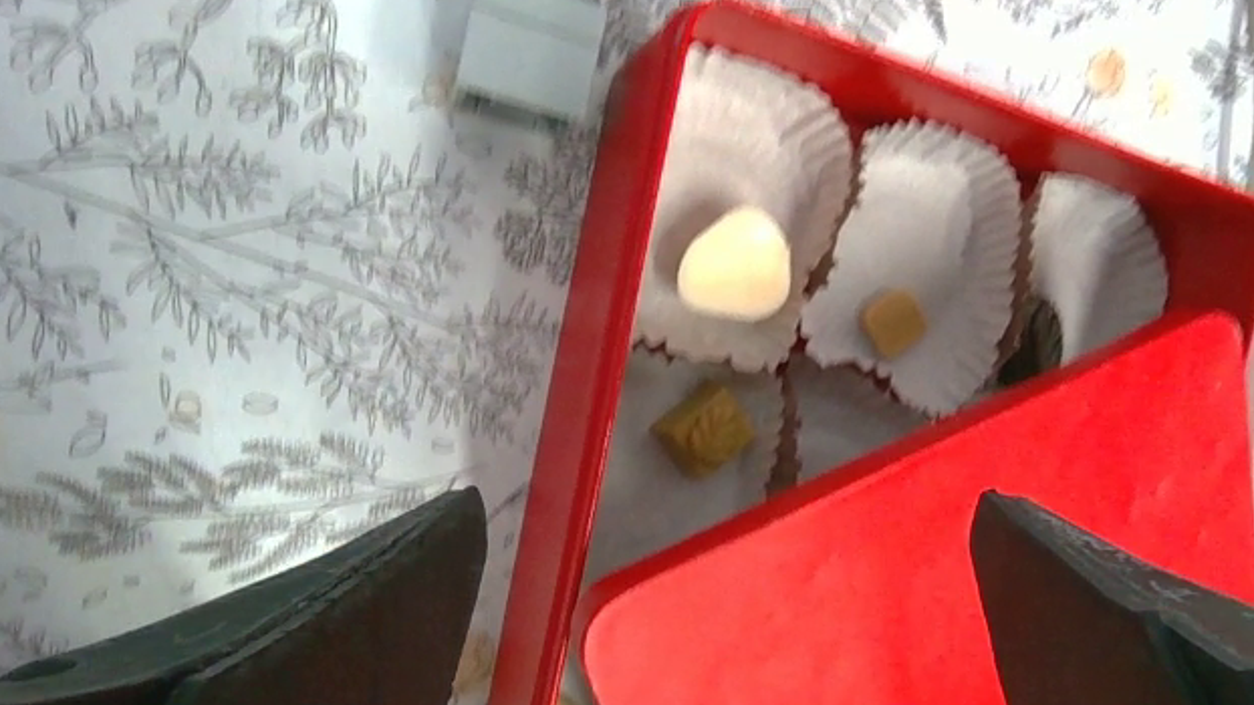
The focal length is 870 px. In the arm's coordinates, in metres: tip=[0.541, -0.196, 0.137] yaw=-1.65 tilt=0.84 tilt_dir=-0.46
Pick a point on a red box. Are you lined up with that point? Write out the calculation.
Red box: pixel (1216, 226)
Where the gripper would land if lowered vertically: (580, 430)
Error right in the picture ≈ 0.198 m
Error up in the picture ≈ 0.063 m
Picture right, in the arm's axes = (cos(yaw), sin(yaw)) = (cos(-1.65), sin(-1.65)) = (-0.079, -0.997)
Picture up, in the arm's axes = (-sin(yaw), cos(yaw)) = (0.997, -0.079)
Move = error right × picture right + error up × picture up = 0.198 × (-0.079, -0.997) + 0.063 × (0.997, -0.079) = (0.047, -0.202) m
Target = tip + move = (0.541, -0.196) + (0.047, -0.202) = (0.588, -0.398) m
Length of the move = √(0.047² + (-0.202)²) = 0.207 m
Lined up (within 0.02 m)? 0.207 ≥ 0.02, so no
